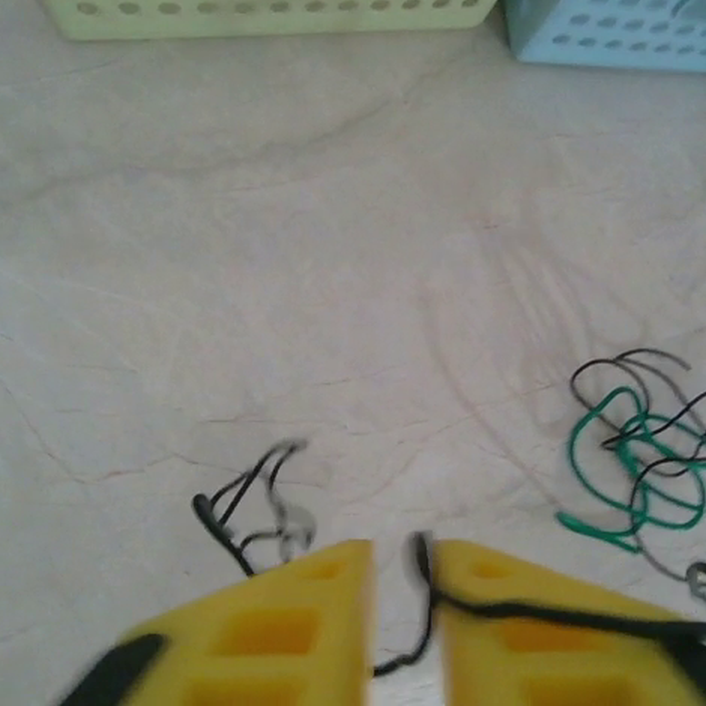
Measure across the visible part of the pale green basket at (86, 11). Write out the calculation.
Real span ≈ 18.6 cm
Opposite edges: (51, 12), (487, 12)
Span in the image = 487 − 51 = 436 px
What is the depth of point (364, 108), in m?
0.272
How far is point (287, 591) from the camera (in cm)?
7.3
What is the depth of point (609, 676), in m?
0.058
